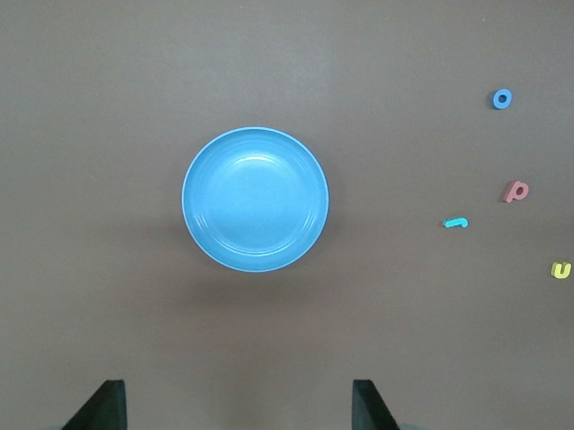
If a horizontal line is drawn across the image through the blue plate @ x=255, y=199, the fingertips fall below it.
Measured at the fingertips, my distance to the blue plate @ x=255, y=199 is 0.39 m.
